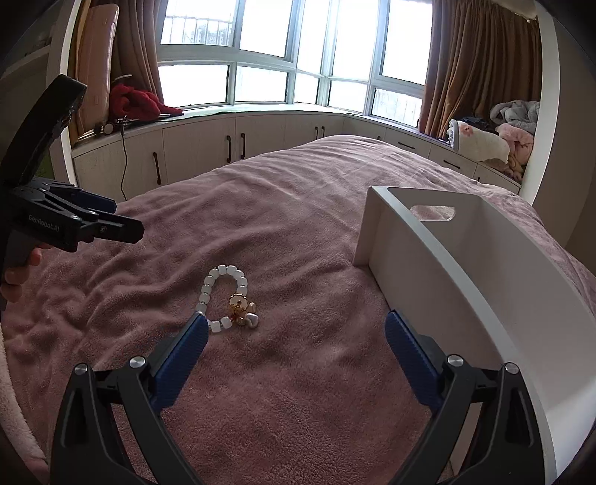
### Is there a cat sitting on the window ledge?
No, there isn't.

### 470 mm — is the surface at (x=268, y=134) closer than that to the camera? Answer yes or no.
No

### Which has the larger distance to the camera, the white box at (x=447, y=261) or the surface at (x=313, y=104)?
The surface at (x=313, y=104)

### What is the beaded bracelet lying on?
The bracelet is lying on a pinkish-mauve blanket.

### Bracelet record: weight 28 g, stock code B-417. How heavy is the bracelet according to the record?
28 g

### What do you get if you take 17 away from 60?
Taking 17 away from 60 leaves 43.

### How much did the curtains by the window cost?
The photo can't show what the curtains cost.

